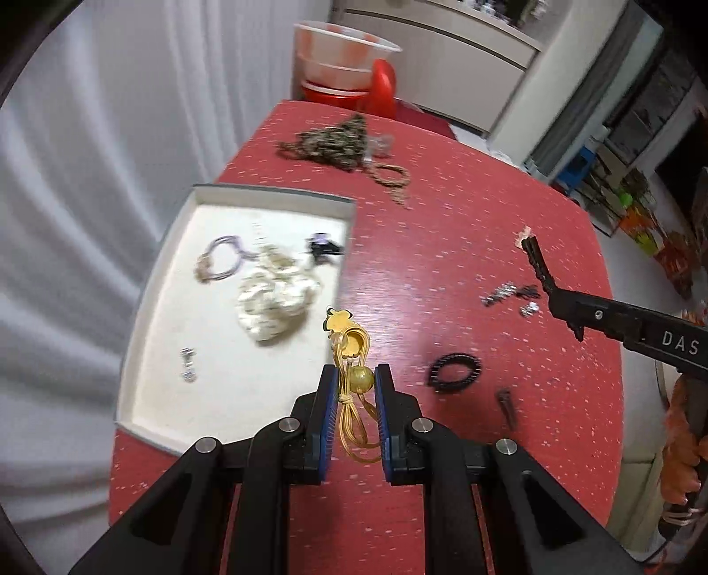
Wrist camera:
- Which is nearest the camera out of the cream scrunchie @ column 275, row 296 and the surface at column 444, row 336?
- The cream scrunchie @ column 275, row 296
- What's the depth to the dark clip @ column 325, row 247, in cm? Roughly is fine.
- 27 cm
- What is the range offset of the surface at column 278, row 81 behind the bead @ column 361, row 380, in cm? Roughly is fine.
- 57 cm
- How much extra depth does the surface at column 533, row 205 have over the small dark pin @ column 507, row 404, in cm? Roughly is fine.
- 16 cm
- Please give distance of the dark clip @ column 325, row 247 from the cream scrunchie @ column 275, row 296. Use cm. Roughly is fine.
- 8 cm
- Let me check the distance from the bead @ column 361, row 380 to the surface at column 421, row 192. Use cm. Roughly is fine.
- 33 cm
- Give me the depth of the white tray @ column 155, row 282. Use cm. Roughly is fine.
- 24 cm
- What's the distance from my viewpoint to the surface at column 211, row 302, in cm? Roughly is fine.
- 25 cm
